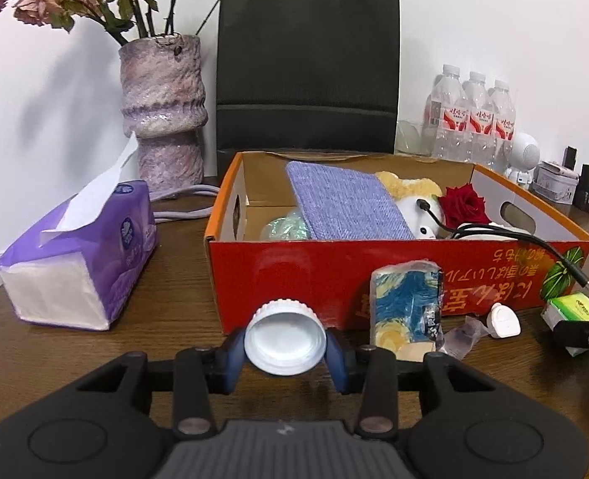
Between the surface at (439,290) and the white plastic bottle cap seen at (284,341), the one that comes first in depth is the white plastic bottle cap seen at (284,341).
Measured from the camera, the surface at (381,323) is 0.160 metres away.
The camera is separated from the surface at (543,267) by 0.192 metres.
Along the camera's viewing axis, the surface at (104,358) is 0.170 metres out.
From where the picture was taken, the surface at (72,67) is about 0.423 metres away.
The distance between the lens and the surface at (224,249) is 0.162 metres.
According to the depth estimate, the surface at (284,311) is 0.131 metres from the camera.
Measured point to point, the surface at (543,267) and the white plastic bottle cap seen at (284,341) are 0.215 metres apart.
